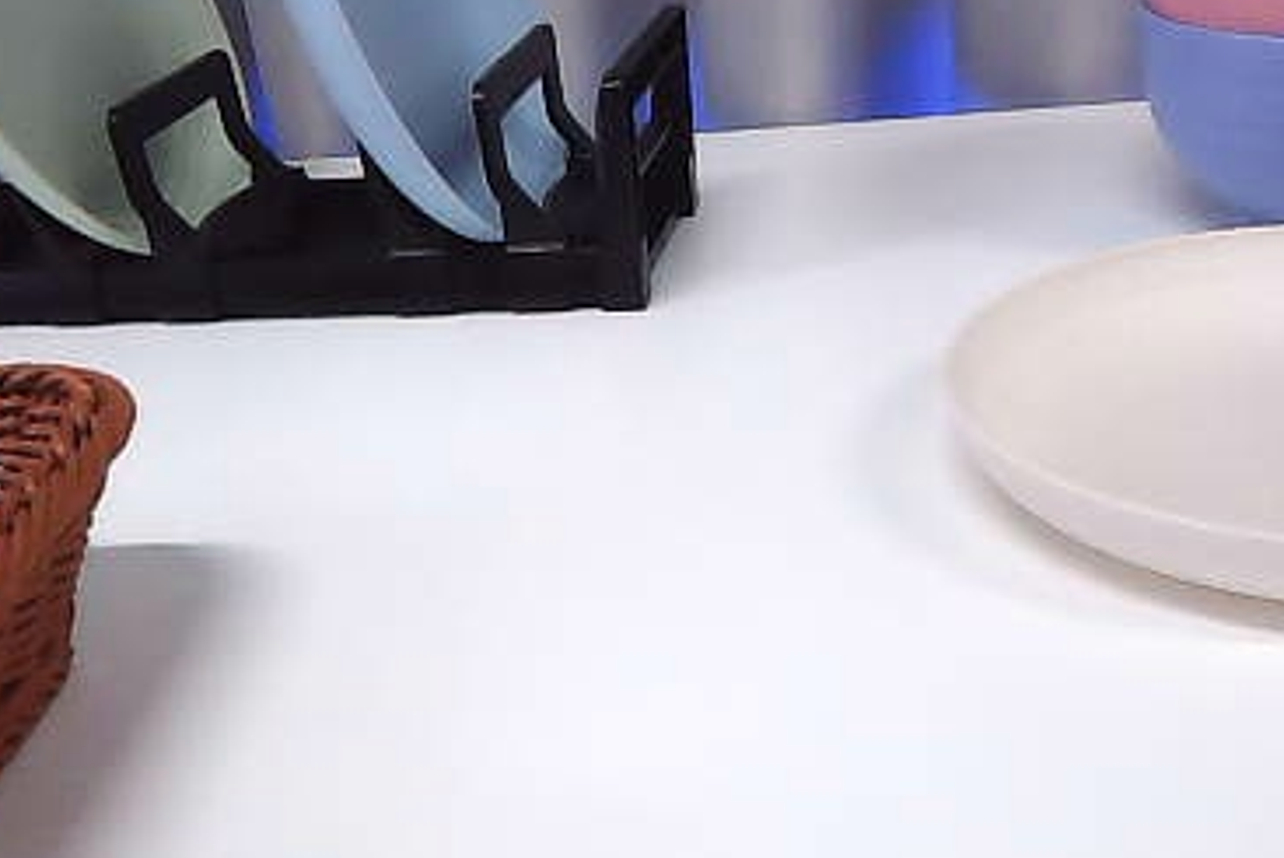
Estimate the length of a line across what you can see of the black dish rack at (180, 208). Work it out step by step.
Actual size ≈ 9.4 cm
Edge pixels: (170, 73), (190, 321)
Size in the image = √((190 − 170)² + (321 − 73)²) = 249 px
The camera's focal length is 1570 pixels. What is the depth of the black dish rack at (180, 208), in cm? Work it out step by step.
Depth = focal length × actual size ÷ size in the image = 1570 × 9.4 ÷ 249 = 59.3 cm
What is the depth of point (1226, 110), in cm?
50.3
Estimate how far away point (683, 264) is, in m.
0.601
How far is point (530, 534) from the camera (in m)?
0.431
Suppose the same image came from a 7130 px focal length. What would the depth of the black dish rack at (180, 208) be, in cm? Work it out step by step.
Depth = focal length × actual size ÷ size in the image = 7130 × 9.4 ÷ 249 = 269.2 cm
